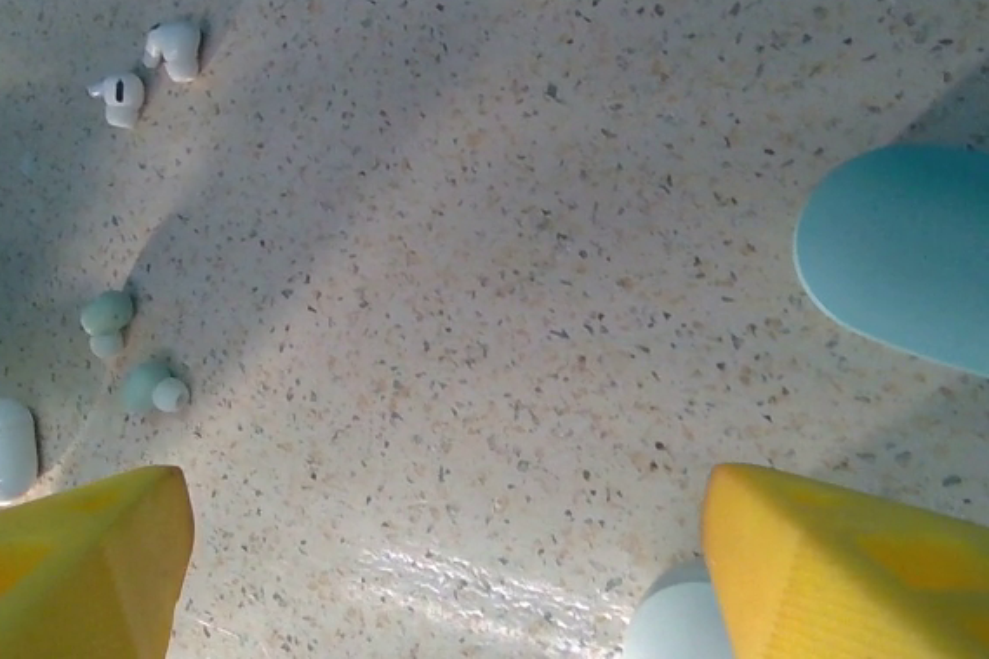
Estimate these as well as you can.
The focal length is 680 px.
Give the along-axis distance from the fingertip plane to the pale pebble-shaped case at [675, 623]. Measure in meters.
The pale pebble-shaped case at [675, 623] lies ahead of the gripper tips, along the gripper axis, by 0.026 m.
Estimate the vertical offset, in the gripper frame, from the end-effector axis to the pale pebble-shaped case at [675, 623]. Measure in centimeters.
The TCP, moving up or down in the tool frame to center on the pale pebble-shaped case at [675, 623], needs to go 6.4 cm down.
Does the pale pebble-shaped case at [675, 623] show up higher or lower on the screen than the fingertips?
In the image, the pale pebble-shaped case at [675, 623] appears lower than the fingertips.
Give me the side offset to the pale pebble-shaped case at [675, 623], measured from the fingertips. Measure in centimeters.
Measured left/right from the fingertips, the pale pebble-shaped case at [675, 623] sits 5.0 cm to the right.
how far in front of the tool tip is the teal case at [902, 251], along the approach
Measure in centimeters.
The along-axis distance from the fingertips to the teal case at [902, 251] works out to 4.9 cm.
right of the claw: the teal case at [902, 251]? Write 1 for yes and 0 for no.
1
